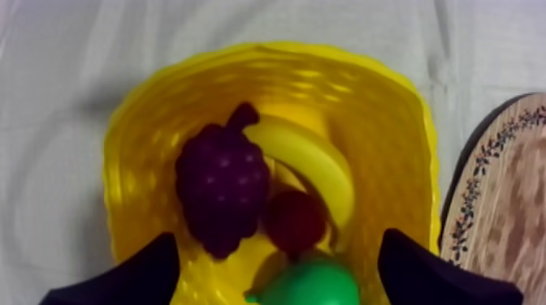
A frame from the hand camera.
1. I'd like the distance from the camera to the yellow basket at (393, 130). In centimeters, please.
Around 19.4 centimeters.
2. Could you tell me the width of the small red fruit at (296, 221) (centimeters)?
Just about 5.0 centimeters.
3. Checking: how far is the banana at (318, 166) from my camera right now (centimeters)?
Roughly 24.3 centimeters from the viewpoint.
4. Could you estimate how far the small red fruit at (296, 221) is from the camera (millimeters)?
The camera is 236 millimeters from the small red fruit at (296, 221).
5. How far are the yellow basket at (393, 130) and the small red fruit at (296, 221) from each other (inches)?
That's roughly 3.9 inches.
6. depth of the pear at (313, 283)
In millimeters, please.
I'd say 220 millimeters.
